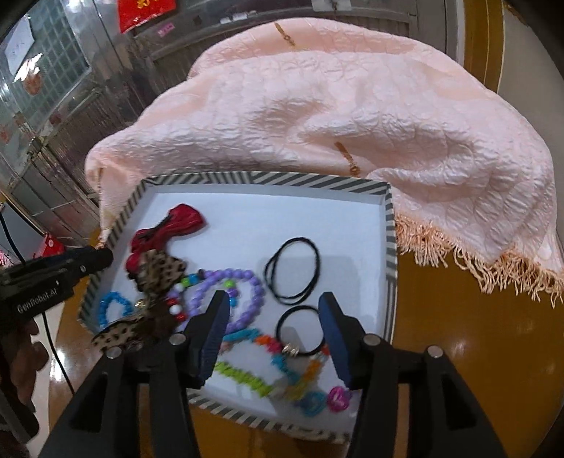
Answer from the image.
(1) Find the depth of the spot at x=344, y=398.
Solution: 0.133 m
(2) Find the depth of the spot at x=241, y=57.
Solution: 0.329 m
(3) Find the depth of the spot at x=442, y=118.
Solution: 0.141 m
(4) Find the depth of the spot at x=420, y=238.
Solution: 0.205 m
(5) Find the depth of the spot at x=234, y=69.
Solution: 0.271 m
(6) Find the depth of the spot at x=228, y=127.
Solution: 0.206 m
